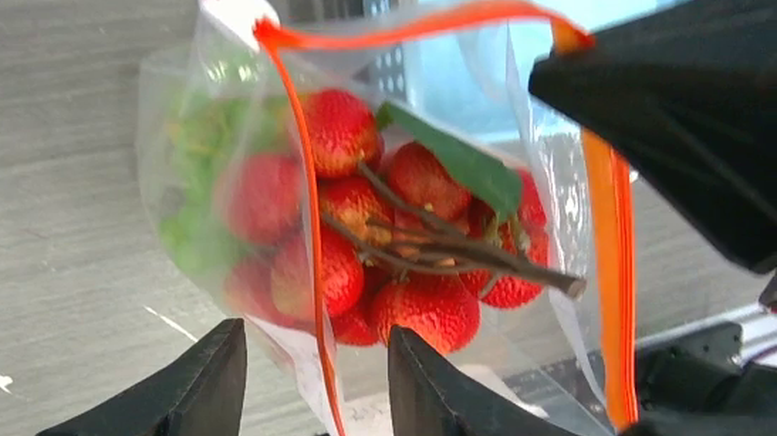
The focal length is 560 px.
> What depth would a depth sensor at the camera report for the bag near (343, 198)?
22.0 cm
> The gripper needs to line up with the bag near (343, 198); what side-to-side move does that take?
right by 1.0 cm
